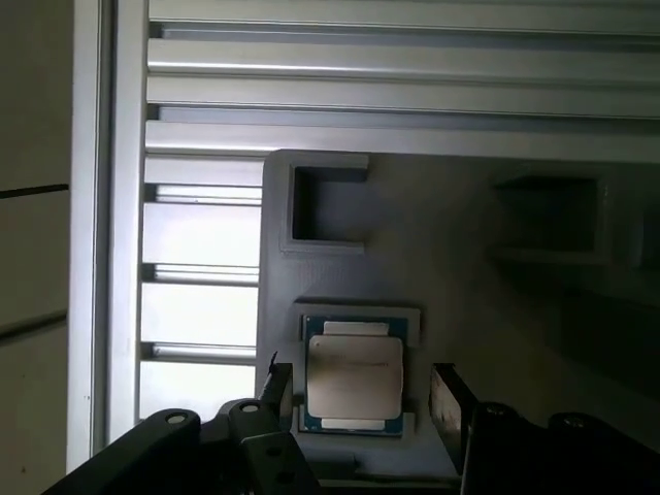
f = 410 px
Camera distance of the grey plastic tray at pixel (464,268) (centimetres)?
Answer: Approximately 19.3 cm.
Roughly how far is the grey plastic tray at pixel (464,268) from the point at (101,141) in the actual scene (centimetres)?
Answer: Approximately 18.8 cm.
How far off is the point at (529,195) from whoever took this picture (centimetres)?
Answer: Approximately 19.1 cm.
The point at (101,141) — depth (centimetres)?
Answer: Approximately 20.1 cm.
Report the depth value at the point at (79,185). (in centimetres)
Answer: Approximately 19.9 cm.
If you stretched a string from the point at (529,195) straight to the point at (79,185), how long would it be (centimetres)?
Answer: Approximately 21.8 cm.
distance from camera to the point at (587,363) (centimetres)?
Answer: Approximately 17.4 cm.
